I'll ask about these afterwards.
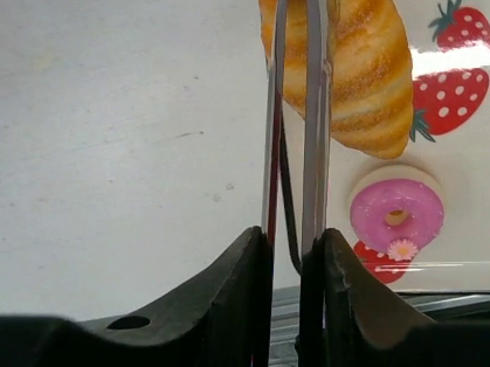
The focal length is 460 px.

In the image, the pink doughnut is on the right.
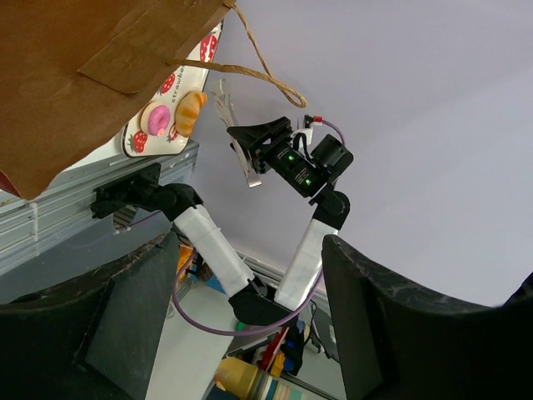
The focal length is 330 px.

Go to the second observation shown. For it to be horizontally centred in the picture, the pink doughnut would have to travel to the right.
